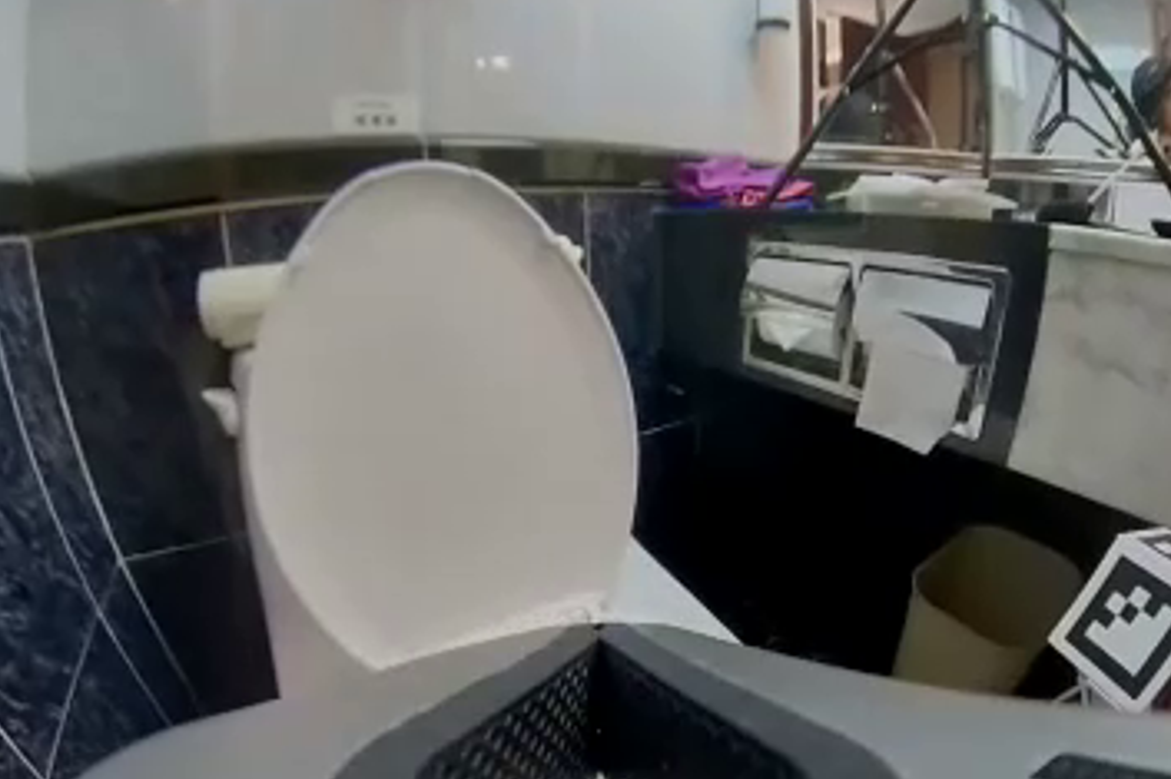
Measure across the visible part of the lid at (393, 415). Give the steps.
Real size ~ 34.5 cm
Opposite edges: (247, 449), (622, 363)
Apparent size = sqrt((622 - 247)**2 + (449 - 363)**2) = 385 px
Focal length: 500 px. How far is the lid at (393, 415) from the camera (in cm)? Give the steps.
Depth = focal length * real size / apparent size = 500 * 34.5 / 385 = 44.8 cm
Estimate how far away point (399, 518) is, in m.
0.410
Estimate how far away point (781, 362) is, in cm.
60.7
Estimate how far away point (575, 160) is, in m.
0.669
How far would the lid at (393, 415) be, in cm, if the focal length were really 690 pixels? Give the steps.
Depth = focal length * real size / apparent size = 690 * 34.5 / 385 = 61.8 cm
